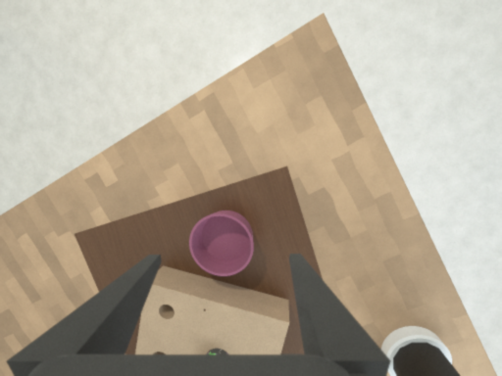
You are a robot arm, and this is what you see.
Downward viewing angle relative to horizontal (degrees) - 78°
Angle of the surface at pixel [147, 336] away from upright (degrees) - 90°
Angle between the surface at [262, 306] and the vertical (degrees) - 0°
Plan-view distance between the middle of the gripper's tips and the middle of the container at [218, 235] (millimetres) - 89 millimeters
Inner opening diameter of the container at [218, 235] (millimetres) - 85 millimeters
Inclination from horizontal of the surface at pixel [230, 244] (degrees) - 0°
